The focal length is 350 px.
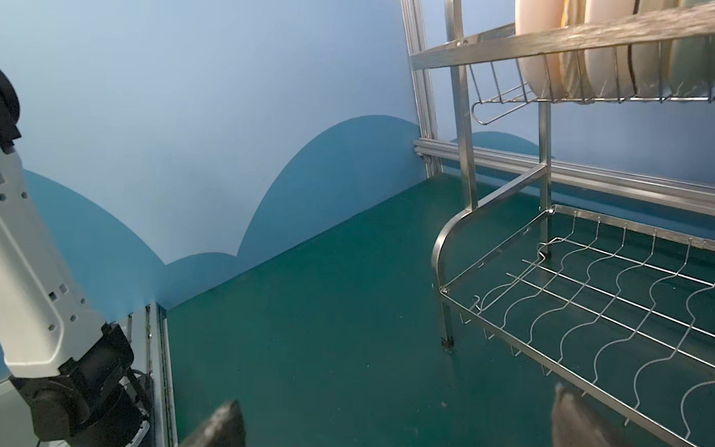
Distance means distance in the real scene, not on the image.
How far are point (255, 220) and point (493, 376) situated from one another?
57.4 cm

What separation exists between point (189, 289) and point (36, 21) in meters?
0.472

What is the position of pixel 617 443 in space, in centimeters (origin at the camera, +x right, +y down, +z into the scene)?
(5.5, 4.3, 6.9)

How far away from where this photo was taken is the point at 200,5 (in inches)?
25.00

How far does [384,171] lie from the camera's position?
91.3 centimetres

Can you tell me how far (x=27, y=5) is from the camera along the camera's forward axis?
542 millimetres

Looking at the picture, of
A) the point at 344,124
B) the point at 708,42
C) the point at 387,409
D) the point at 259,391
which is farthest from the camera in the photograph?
the point at 344,124

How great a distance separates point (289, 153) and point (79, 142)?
0.353 m

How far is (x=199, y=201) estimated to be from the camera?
72.3cm

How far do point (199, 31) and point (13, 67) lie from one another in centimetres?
26.4

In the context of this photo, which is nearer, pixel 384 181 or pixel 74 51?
pixel 74 51

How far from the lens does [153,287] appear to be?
2.383ft

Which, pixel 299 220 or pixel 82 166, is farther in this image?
pixel 299 220

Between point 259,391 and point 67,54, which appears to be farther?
point 67,54

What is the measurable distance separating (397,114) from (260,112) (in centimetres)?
34.8

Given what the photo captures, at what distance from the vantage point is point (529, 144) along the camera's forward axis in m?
0.696

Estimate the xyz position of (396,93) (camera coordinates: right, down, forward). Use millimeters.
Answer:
(103, -313, 872)

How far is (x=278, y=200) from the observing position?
0.797m

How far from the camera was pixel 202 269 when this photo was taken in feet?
2.496

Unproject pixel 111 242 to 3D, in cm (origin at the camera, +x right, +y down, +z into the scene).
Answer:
(-44.1, 3.0, 67.4)

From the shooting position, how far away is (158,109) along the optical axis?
651mm

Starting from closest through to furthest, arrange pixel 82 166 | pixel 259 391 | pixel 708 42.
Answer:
1. pixel 708 42
2. pixel 259 391
3. pixel 82 166

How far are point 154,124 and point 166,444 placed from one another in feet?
1.583
